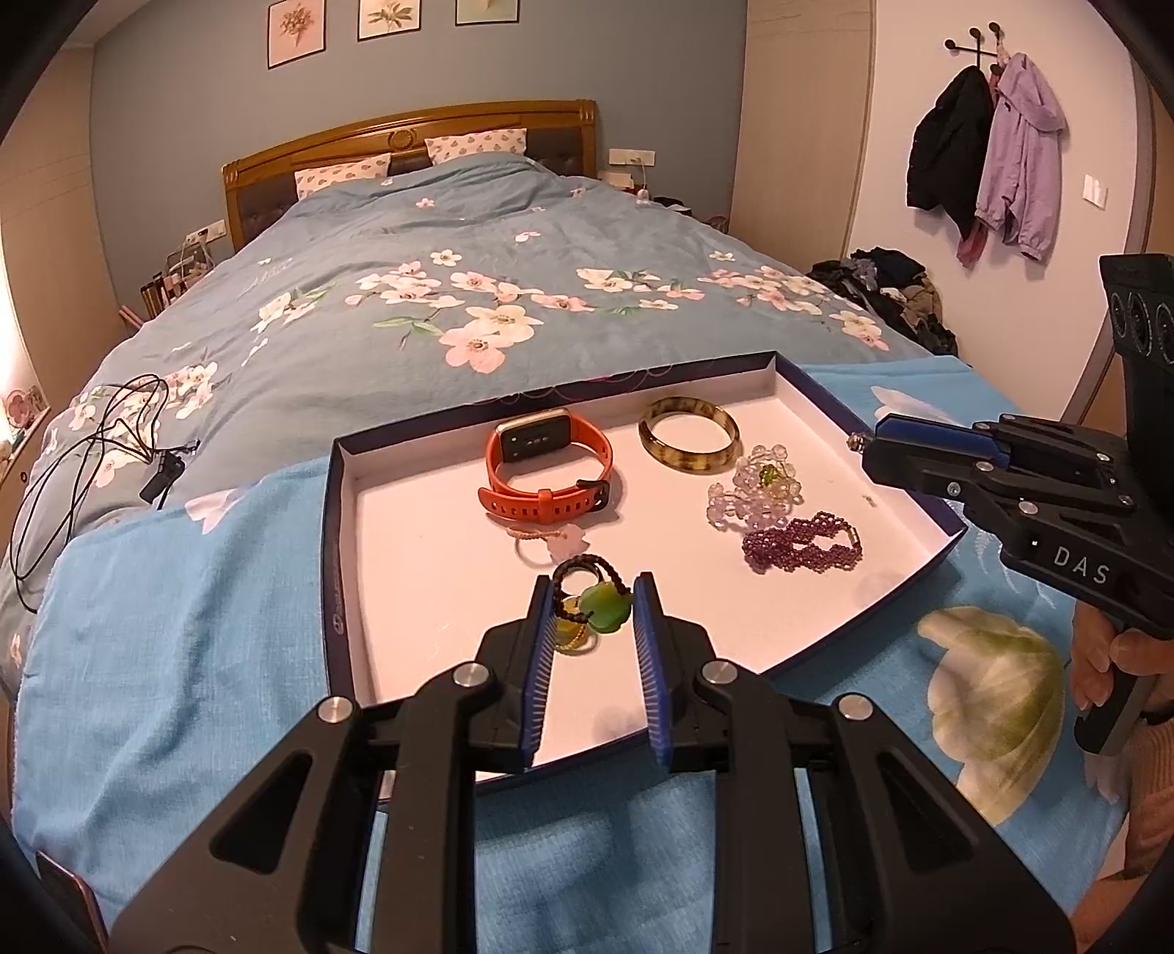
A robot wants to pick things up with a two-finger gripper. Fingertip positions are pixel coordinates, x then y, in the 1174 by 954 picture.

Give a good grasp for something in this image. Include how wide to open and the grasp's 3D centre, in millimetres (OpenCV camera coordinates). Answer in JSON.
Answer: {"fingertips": [[470, 477], [632, 470]], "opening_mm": 85, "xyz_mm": [-21, 0, 235]}

